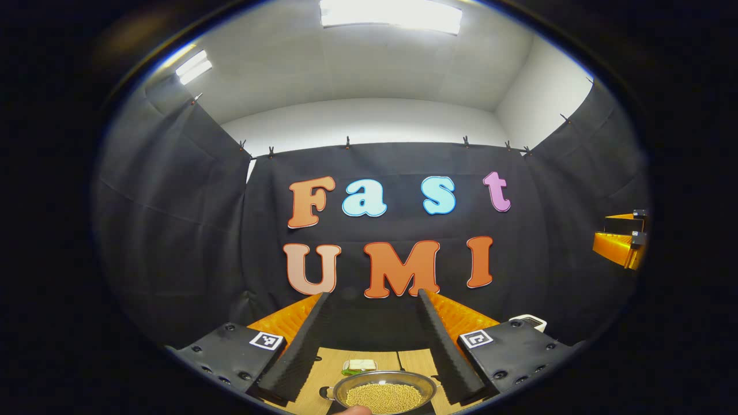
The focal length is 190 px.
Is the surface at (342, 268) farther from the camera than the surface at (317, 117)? Nope.
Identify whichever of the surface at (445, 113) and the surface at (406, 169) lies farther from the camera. The surface at (445, 113).
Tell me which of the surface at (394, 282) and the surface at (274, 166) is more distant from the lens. The surface at (274, 166).
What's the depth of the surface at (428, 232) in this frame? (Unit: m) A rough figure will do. 0.75 metres.
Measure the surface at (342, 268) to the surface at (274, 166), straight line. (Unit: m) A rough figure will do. 0.81 metres.
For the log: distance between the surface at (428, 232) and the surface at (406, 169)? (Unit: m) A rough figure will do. 0.38 metres.
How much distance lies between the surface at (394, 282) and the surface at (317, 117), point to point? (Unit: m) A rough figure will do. 2.22 metres.
